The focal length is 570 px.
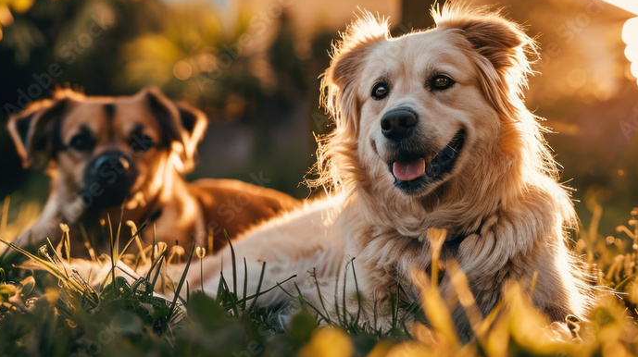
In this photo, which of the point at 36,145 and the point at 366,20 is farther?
the point at 36,145

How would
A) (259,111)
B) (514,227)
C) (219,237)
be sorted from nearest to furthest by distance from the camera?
(514,227)
(219,237)
(259,111)

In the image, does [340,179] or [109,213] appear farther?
[109,213]

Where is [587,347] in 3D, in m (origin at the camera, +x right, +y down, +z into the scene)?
(0.60, 0.38, 1.30)

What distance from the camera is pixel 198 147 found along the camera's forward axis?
1011 centimetres

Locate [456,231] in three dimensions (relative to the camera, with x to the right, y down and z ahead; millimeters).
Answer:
(577, 223, 2394)

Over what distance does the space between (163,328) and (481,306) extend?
1.18 meters

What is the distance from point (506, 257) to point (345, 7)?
47.4 feet

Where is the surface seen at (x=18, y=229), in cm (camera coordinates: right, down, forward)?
(-241, 41, 446)

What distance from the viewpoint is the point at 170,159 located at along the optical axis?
13.4ft

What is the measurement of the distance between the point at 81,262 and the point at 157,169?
1.45 m

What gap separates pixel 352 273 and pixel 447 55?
1045 mm

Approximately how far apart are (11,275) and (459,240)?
6.55ft

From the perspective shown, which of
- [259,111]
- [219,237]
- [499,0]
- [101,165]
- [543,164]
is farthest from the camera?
[499,0]

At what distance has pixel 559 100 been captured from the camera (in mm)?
8171

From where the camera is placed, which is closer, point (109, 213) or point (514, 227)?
point (514, 227)

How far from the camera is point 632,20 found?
316 cm

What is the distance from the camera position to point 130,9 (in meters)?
11.2

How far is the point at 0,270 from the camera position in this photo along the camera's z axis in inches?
92.7

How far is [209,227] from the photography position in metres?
4.28

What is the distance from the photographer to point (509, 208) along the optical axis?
7.65 ft

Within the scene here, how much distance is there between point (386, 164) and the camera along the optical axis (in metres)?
2.48

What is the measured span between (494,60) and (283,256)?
4.69 ft
